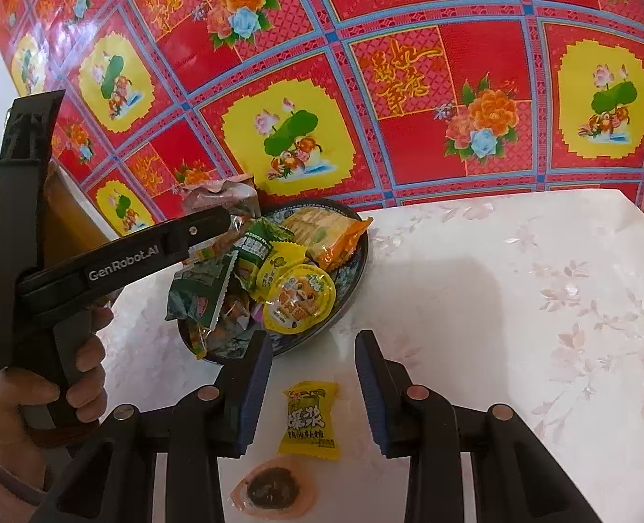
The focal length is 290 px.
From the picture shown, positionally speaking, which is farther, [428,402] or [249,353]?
[249,353]

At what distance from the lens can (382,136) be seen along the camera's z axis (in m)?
0.212

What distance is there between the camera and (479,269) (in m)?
0.168

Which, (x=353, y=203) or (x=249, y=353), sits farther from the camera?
(x=353, y=203)

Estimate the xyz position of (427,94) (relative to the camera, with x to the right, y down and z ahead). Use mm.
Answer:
(78, -122, 176)

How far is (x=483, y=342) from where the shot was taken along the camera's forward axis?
0.450 ft

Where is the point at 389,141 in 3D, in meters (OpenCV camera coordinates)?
(0.055, -0.097, 0.214)

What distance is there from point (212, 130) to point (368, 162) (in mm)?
147

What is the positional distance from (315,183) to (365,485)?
24.0cm

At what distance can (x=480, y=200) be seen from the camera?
0.682 ft

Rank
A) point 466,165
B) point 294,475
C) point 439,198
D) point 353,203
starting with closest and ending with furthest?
1. point 294,475
2. point 466,165
3. point 439,198
4. point 353,203

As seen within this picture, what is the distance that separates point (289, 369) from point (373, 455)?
3.05 inches

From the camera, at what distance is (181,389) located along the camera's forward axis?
192 millimetres

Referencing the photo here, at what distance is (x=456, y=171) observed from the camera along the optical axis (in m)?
0.217

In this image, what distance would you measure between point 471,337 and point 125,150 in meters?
0.383

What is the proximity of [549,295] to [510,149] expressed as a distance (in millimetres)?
124

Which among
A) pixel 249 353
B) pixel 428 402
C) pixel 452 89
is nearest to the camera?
pixel 428 402

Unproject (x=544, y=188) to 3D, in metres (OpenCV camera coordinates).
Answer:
(0.200, -0.066, 0.197)

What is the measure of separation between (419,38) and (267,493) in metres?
0.294

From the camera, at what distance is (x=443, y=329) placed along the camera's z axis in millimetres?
154

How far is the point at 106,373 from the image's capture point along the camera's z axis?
0.781 ft

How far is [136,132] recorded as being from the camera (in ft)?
0.809

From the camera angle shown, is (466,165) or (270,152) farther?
(270,152)
